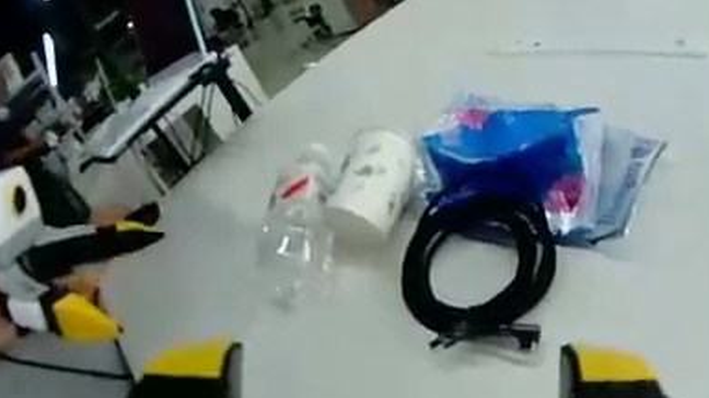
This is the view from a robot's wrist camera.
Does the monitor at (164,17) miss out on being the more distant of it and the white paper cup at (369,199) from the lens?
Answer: No.
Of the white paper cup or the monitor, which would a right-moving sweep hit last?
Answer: The white paper cup.
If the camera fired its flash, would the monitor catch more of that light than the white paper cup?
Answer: No.
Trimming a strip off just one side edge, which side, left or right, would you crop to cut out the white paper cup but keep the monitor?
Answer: Right.
